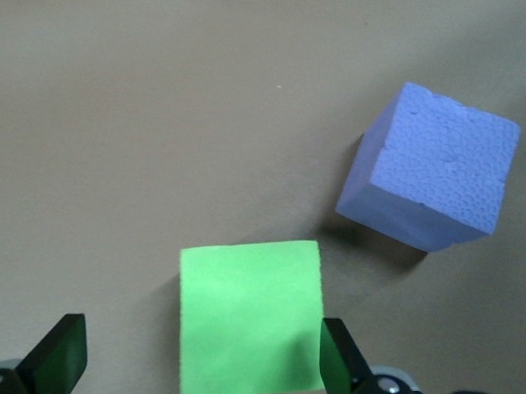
Input: Starting a slow upward pan at the bottom of the picture, which would a viewer see before the other: the purple block at pixel (425,181) or the green block at pixel (251,306)?
Output: the green block
Input: If the purple block at pixel (425,181) and the green block at pixel (251,306) are sorted by x with reverse=True, which ends up last, the purple block at pixel (425,181) or the green block at pixel (251,306)?
Output: the green block
Input: If every pixel's x were replaced by width minus x, which side would the purple block at pixel (425,181) land on, left or right?
Output: left
